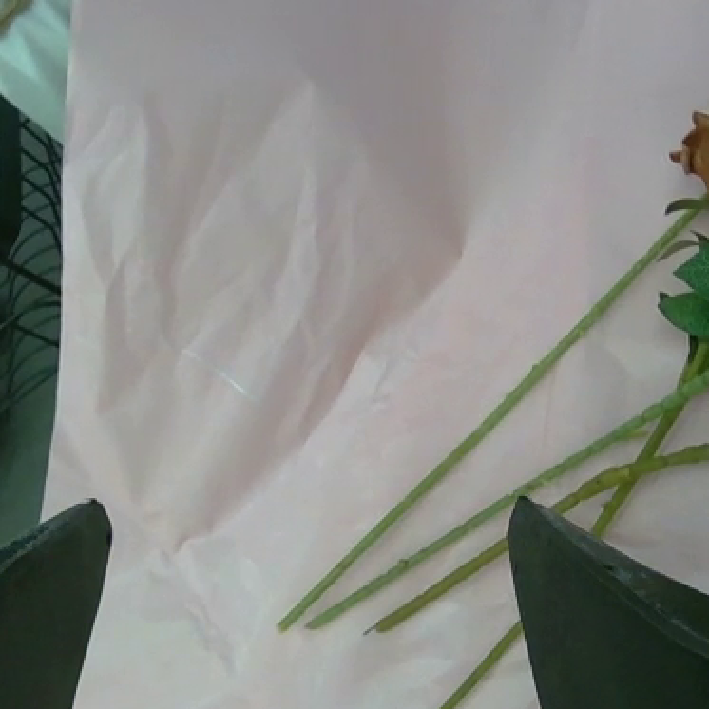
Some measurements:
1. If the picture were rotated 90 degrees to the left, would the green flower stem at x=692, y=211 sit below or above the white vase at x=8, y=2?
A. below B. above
B. above
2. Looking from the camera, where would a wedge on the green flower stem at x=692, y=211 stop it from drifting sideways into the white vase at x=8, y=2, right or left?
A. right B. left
B. left
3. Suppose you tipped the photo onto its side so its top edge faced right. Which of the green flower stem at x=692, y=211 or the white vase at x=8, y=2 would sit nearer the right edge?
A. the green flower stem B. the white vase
B. the white vase
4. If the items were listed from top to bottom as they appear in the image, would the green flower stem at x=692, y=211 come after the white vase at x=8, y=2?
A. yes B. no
A. yes
